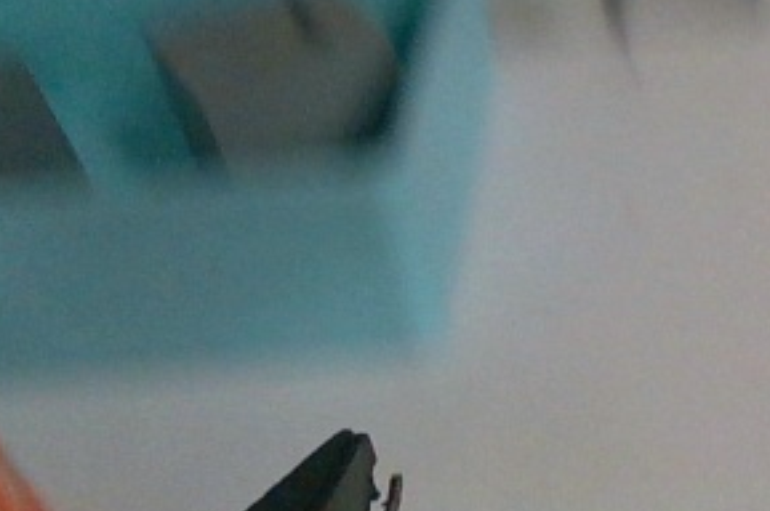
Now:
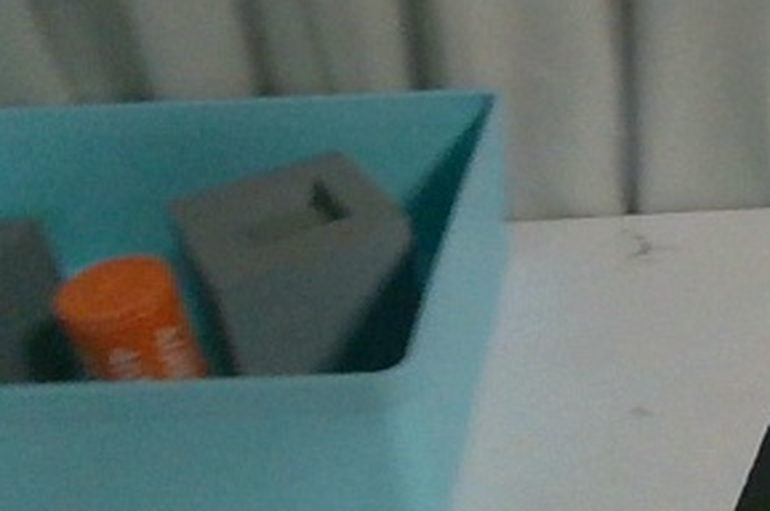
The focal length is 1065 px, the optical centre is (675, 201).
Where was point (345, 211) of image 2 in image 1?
[321, 21]
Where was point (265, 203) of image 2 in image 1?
[244, 25]
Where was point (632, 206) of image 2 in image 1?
[617, 18]
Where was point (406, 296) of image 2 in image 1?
[393, 109]
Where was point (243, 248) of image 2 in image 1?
[226, 67]
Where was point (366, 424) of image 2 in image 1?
[357, 219]
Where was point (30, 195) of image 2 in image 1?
[13, 37]
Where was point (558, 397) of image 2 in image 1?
[550, 201]
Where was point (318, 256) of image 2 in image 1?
[300, 70]
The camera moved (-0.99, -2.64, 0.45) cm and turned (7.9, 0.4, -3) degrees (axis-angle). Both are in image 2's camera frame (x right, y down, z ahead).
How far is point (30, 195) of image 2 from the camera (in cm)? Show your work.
In image 1: (13, 37)
Lens distortion: too large to triangulate
Depth ≈ 58.1 cm
